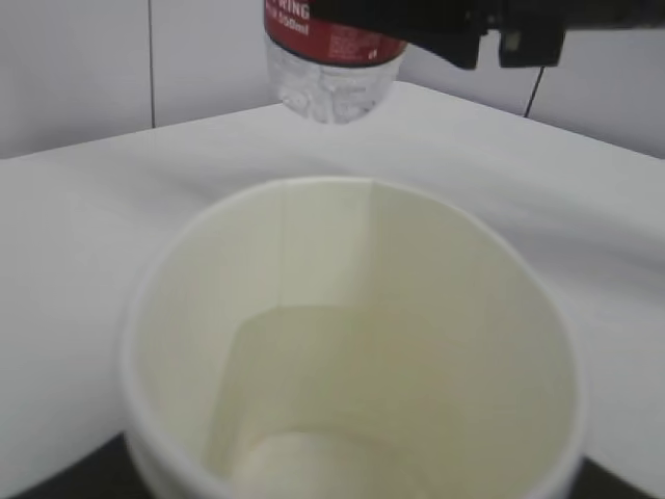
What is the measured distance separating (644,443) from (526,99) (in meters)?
0.424

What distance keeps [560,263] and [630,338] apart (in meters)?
0.066

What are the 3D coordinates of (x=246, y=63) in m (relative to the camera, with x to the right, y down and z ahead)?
(-0.082, -0.157, 0.471)

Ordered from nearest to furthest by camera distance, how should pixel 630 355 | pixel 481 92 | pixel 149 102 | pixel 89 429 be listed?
pixel 89 429 → pixel 630 355 → pixel 149 102 → pixel 481 92

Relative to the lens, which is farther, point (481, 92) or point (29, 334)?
point (481, 92)

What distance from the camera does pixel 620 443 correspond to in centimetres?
20.9

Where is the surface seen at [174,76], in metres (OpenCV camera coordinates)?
(-0.134, -0.132, 0.426)

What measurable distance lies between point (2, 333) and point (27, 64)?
218 mm

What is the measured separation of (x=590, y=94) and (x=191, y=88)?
1.295 feet

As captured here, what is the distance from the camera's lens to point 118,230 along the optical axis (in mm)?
282

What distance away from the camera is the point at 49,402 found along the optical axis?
18.7 cm

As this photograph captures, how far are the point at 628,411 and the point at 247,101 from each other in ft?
1.251

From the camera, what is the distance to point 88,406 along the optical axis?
7.41 inches

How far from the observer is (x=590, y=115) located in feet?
1.754

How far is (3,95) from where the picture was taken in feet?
1.125

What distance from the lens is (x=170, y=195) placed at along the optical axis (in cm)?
31.5

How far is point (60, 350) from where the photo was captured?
208 millimetres

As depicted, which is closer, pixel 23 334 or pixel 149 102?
pixel 23 334

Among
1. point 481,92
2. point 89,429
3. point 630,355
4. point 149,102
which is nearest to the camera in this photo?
point 89,429

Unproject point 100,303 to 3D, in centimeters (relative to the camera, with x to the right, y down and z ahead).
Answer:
(-10.7, 3.1, 23.4)

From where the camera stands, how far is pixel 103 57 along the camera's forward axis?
1.248 feet

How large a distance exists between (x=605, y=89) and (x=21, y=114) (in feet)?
1.699

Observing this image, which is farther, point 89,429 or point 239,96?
point 239,96
